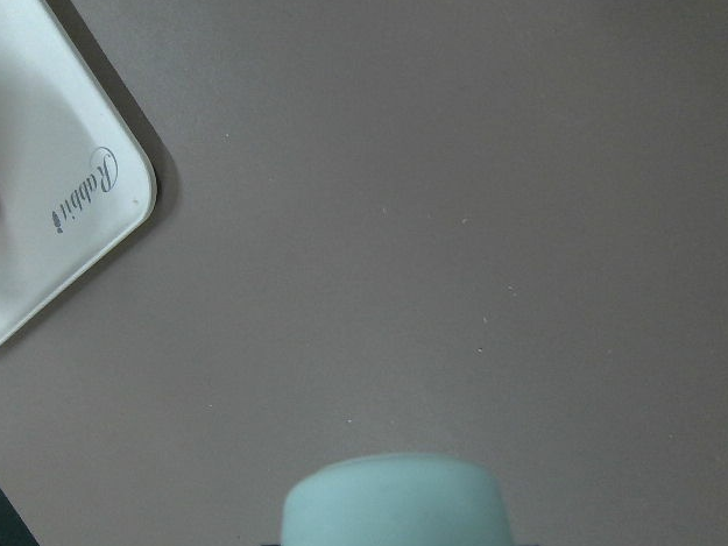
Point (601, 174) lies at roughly 27.6 cm from the camera.
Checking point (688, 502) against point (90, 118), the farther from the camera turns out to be point (90, 118).
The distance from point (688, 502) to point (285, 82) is 33.6 cm.
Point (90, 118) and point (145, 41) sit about 6.6 cm from each other.
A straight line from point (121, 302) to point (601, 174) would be 34.3 cm long.
